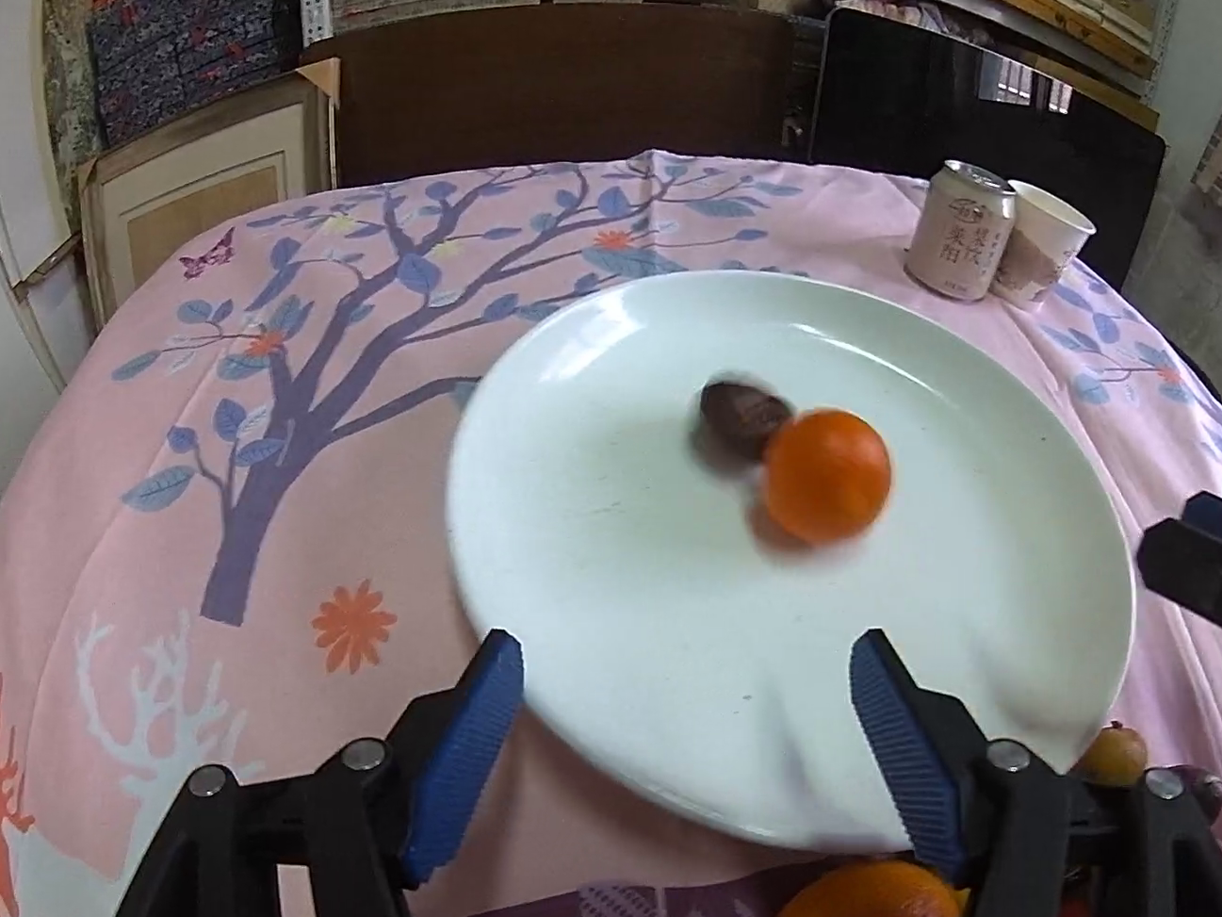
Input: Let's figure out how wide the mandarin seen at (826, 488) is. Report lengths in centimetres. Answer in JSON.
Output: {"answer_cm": 4.2}
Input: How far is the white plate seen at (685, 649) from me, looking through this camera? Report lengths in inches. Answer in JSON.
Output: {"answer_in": 6.7}
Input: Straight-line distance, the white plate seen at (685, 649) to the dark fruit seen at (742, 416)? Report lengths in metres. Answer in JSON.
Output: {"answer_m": 0.085}
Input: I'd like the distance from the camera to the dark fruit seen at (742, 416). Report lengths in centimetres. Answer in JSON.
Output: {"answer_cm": 20.4}
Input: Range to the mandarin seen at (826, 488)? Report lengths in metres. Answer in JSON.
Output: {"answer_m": 0.179}
